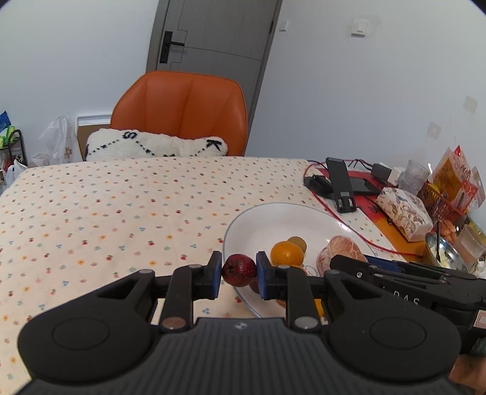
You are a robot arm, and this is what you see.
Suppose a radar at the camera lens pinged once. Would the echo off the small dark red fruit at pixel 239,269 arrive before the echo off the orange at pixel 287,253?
yes
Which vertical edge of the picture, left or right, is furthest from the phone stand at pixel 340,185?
left
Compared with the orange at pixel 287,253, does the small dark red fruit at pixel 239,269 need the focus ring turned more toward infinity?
no
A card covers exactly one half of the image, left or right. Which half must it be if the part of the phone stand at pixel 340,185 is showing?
left
